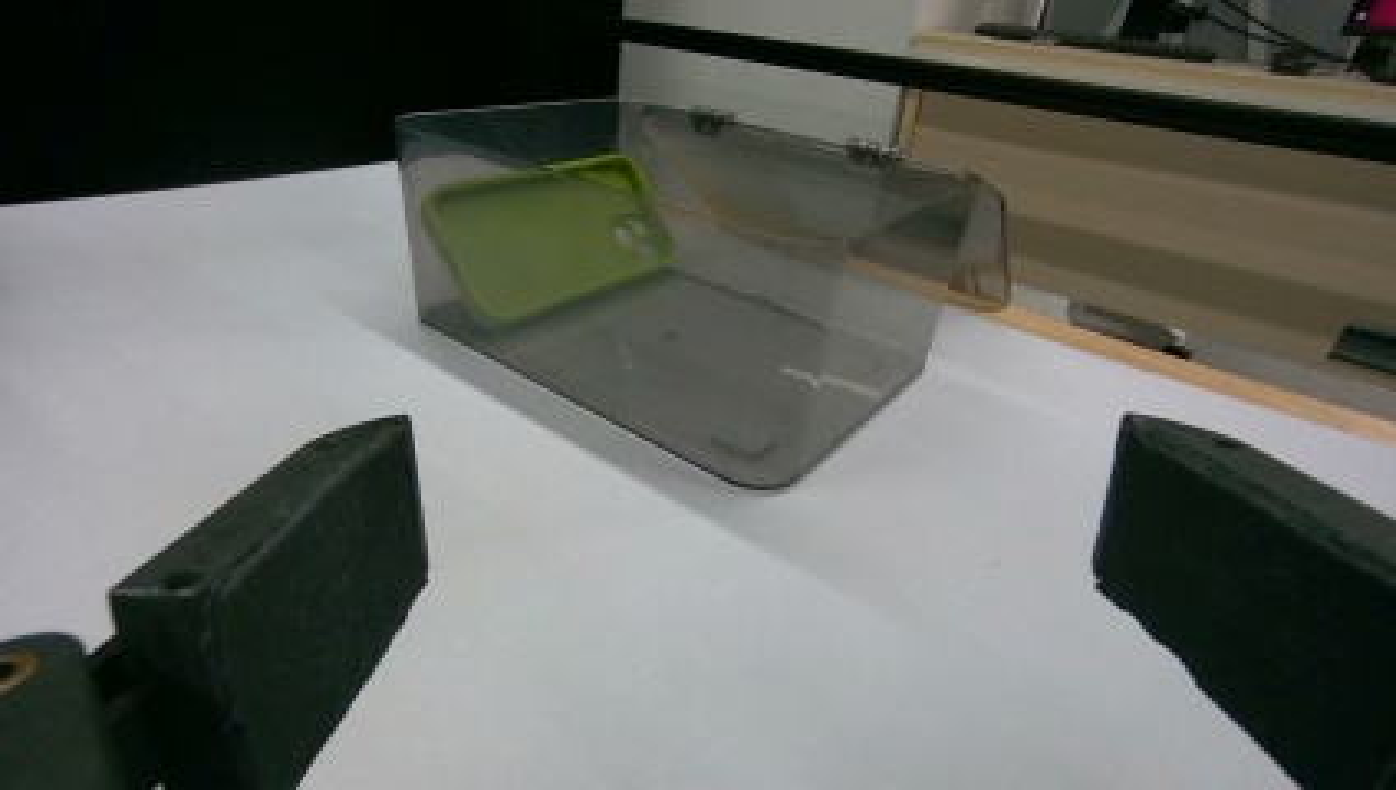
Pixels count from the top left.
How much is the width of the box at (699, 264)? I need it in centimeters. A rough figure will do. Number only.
25
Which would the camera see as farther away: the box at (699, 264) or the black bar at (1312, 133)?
black bar
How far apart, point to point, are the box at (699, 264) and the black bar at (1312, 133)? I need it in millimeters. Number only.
993
